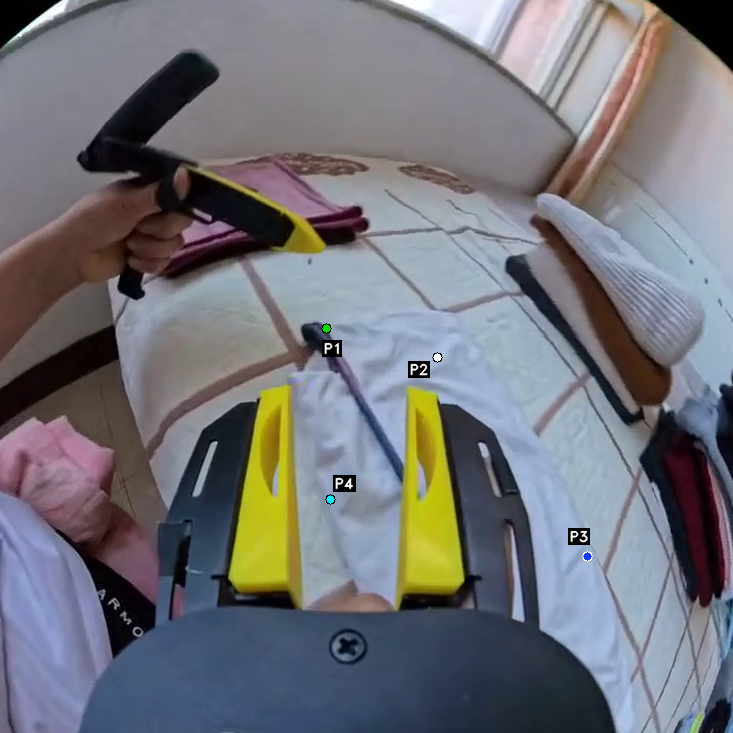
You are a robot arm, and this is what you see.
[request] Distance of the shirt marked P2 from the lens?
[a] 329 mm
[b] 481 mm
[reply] a
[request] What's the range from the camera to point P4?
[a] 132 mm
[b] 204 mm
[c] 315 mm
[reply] b
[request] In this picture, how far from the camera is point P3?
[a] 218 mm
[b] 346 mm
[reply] a
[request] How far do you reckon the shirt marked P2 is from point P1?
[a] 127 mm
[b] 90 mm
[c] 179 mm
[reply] a
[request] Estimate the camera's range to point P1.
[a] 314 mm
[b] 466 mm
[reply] a
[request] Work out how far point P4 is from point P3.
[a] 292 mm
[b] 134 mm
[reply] a
